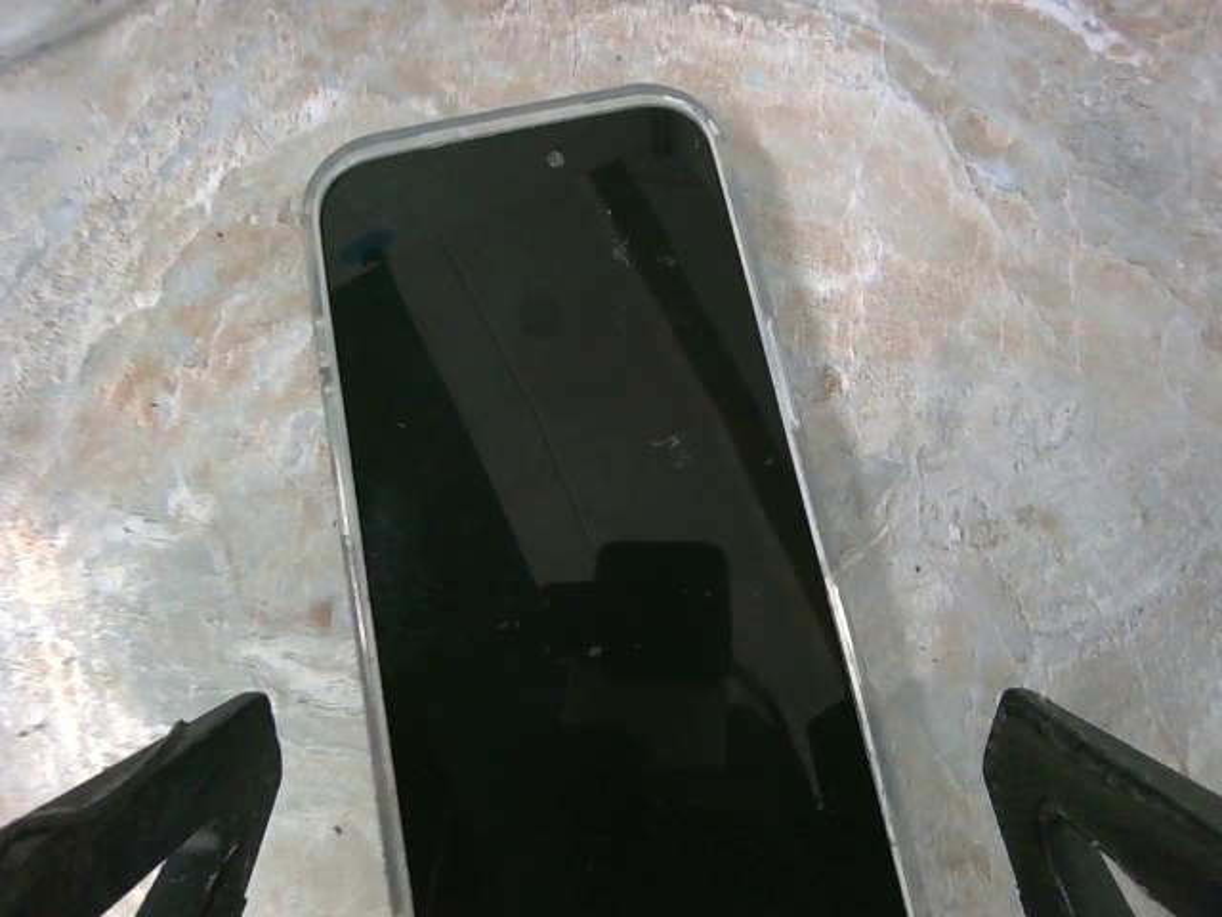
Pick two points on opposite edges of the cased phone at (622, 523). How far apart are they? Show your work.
Real span: about 7.2 cm
Edge pixels: (347, 566), (806, 496)
Apparent span = sqrt((806 - 347)^2 + (566 - 496)^2) = 464 px
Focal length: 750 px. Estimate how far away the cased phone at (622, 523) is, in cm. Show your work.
Depth = focal length * real span / apparent span = 750 * 7.2 / 464 = 11.6 cm
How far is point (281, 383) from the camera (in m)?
0.135
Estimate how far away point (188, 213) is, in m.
0.143
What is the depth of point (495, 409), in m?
0.121
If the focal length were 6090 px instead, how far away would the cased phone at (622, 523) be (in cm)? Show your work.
Depth = focal length * real span / apparent span = 6090 * 7.2 / 464 = 94.5 cm
